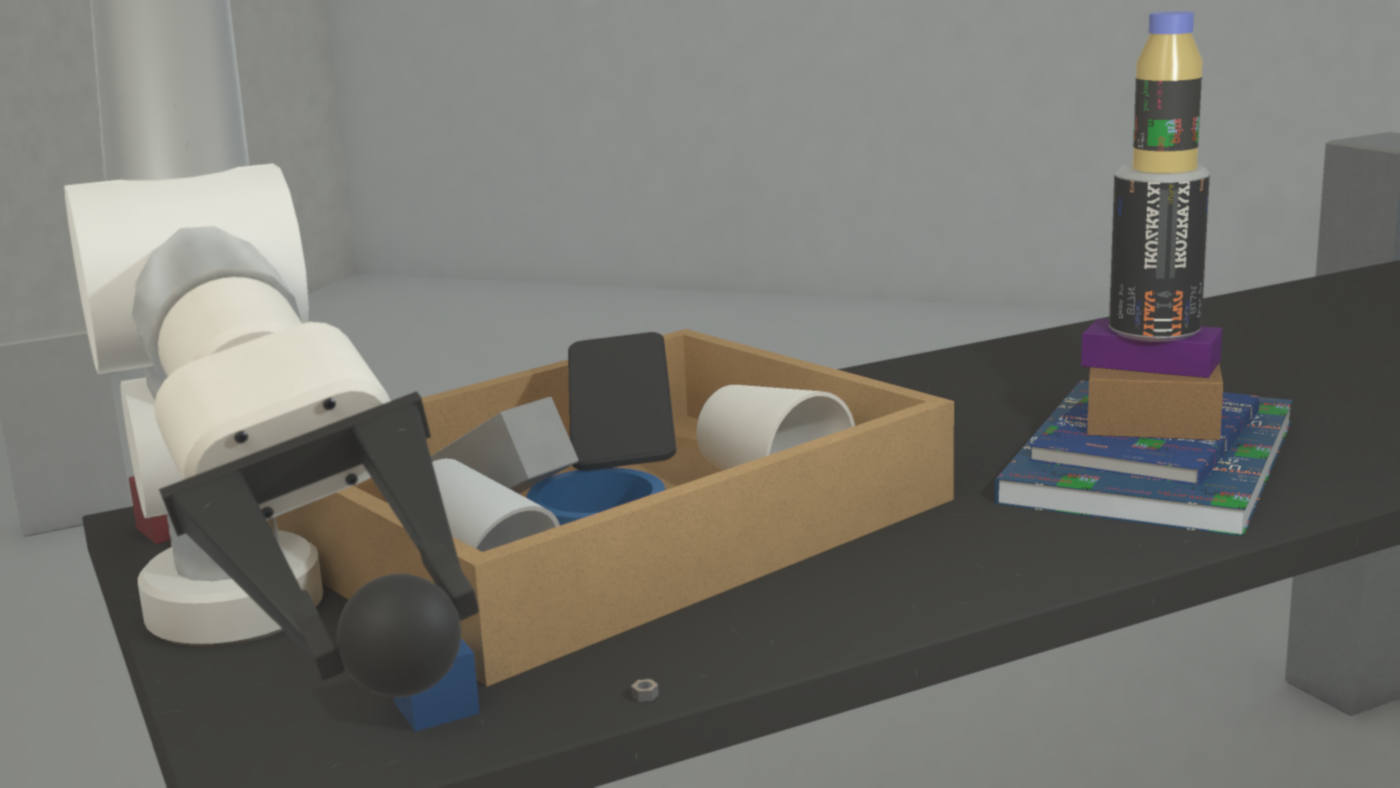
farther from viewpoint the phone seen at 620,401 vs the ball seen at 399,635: phone
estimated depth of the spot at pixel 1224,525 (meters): 1.050
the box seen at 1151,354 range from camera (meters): 1.144
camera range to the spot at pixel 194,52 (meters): 0.729
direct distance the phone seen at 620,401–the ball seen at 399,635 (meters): 0.640
